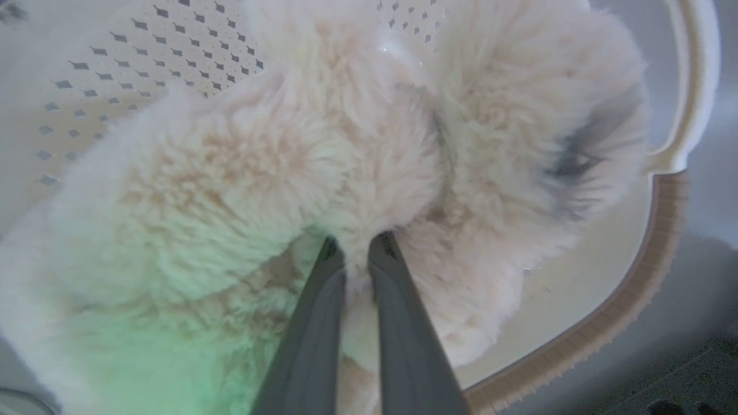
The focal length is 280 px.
Please tell me the depth of the spot at pixel [118, 103] as seen from the camera. Round it. 0.17 meters
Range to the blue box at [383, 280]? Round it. I don't see any blue box in this image.
Which one is less deep in the scene, the spot at pixel [681, 155] or the spot at pixel [540, 281]? the spot at pixel [681, 155]
Could you work out the distance between the spot at pixel [683, 197] and the basket at [663, 242]? Round it. 0.02 meters
